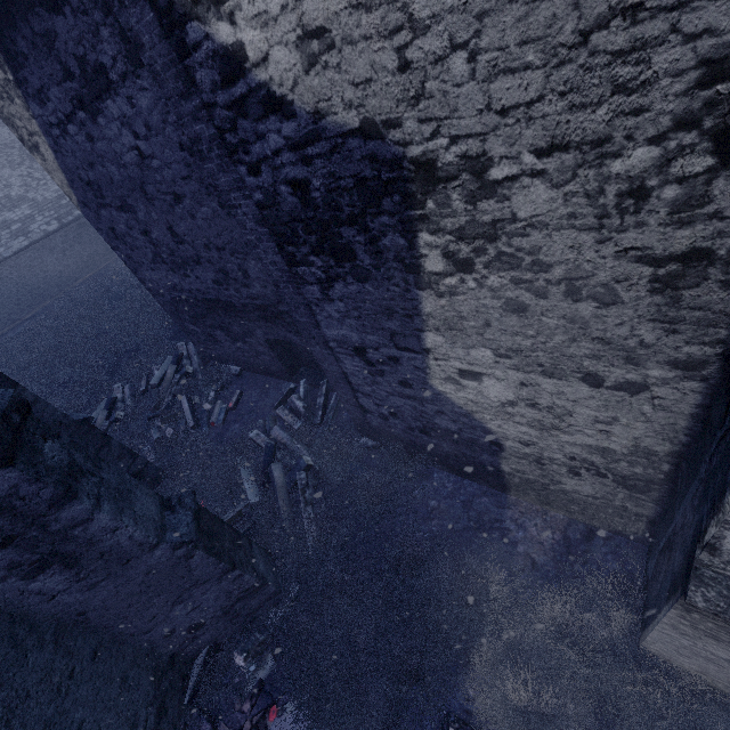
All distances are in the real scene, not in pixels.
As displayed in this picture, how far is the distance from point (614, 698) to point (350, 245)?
469 centimetres

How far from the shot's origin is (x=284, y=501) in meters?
5.71

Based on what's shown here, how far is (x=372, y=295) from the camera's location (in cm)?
358

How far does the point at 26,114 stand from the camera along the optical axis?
589 centimetres

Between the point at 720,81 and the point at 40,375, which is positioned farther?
the point at 40,375

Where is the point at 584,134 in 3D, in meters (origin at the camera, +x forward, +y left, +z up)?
(1.83, -1.10, 1.16)

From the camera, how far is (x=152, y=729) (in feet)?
12.5

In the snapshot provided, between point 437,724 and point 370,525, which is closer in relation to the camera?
point 437,724

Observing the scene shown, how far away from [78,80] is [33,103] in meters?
1.72

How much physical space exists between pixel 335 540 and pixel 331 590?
25.3 inches

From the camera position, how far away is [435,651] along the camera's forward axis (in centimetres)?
391

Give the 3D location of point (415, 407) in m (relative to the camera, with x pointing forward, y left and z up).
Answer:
(4.71, -0.65, -0.55)

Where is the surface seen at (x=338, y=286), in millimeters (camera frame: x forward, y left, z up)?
(3770, 277, 807)

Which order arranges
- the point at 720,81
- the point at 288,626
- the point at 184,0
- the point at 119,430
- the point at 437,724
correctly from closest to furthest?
the point at 720,81 → the point at 184,0 → the point at 437,724 → the point at 288,626 → the point at 119,430

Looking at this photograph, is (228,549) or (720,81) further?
(228,549)

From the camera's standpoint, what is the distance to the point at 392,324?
373cm

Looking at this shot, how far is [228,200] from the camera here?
3.71 meters

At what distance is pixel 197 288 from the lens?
7219mm

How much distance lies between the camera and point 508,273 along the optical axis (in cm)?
262

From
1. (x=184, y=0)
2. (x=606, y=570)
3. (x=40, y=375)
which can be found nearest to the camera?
(x=184, y=0)

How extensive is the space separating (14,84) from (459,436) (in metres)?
8.26

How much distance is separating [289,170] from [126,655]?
504 cm

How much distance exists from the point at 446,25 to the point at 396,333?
2416 millimetres
